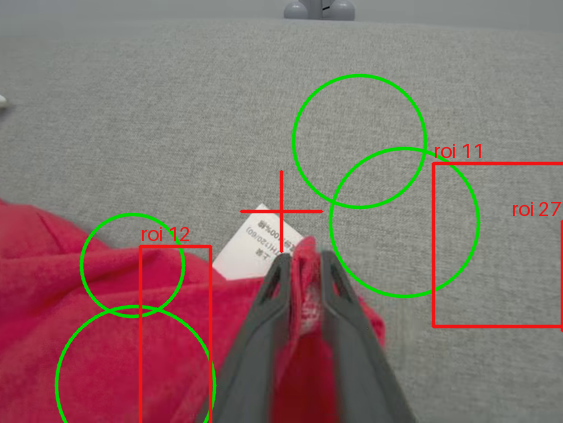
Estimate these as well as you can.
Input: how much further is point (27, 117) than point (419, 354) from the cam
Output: 9.4 cm
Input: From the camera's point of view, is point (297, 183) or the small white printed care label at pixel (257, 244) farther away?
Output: point (297, 183)
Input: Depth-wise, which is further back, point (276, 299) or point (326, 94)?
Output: point (326, 94)
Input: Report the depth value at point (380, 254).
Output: 11.5 cm
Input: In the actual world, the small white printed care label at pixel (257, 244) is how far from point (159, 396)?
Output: 5.9 cm
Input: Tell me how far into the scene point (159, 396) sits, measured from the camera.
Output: 8.9 cm
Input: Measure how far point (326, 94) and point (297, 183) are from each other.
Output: 6.5 cm
